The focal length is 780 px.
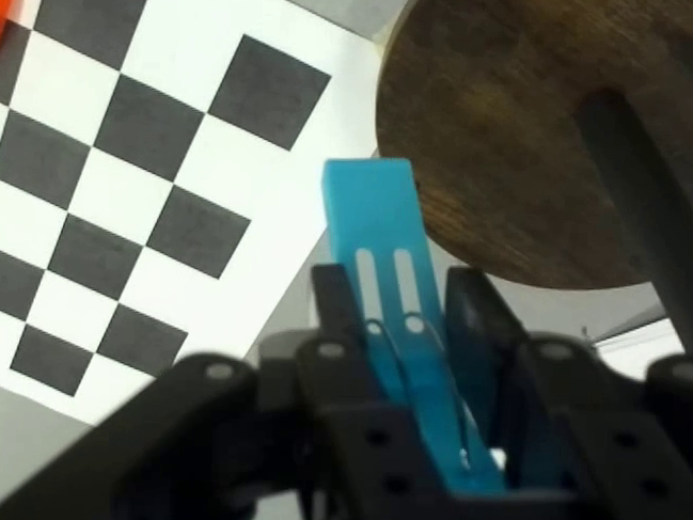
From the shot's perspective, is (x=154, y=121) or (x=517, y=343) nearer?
(x=517, y=343)

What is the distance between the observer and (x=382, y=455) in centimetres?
9.7

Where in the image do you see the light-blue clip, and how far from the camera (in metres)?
[375,205], 0.190 metres

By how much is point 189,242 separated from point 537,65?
6.86 inches

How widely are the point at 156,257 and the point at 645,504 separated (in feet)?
1.022

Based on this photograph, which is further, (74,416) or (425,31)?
(74,416)

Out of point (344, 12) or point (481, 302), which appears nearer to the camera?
point (481, 302)

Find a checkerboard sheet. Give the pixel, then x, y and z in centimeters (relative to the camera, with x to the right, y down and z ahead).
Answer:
(161, 131), at (-8.1, -5.6, 33.5)

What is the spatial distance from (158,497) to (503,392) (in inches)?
2.43

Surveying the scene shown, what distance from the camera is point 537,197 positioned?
0.329 meters

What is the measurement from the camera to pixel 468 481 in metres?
0.149

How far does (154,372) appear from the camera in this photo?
422mm

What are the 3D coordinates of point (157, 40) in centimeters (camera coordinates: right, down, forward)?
(-7.7, -9.0, 31.0)

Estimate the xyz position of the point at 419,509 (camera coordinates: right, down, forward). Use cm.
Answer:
(0.8, 2.7, 8.8)

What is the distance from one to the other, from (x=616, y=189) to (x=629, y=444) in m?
0.172

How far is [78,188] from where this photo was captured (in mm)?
355

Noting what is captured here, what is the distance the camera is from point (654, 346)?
386 mm

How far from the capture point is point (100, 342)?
41.2cm

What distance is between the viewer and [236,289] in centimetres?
38.4
